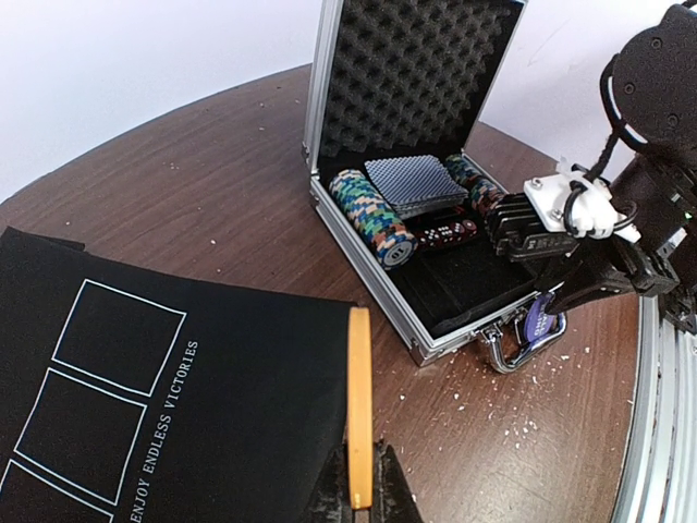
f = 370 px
The z-distance from the camera to the surface at <280, 146> is 44 cm.
In this image, the depth of the surface at <70, 424> is roughly 18 cm.
Measured point to point, the surface at <280, 146> and the surface at <319, 426> are 35 cm apart.
As far as I can tell, the surface at <202, 21> is 44 cm from the camera.
